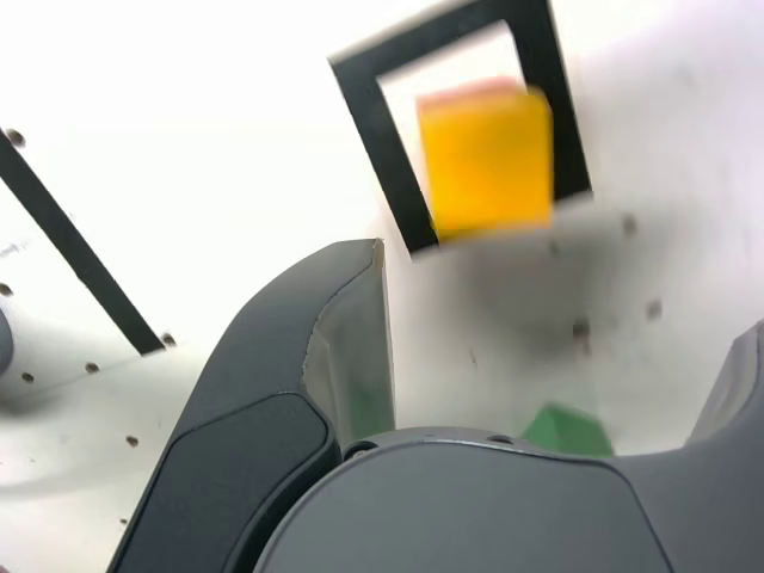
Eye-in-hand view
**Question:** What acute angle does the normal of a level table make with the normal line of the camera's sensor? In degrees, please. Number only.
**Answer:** 28

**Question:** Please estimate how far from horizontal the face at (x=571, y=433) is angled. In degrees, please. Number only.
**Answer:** 81

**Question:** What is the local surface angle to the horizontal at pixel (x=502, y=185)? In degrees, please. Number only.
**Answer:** 3

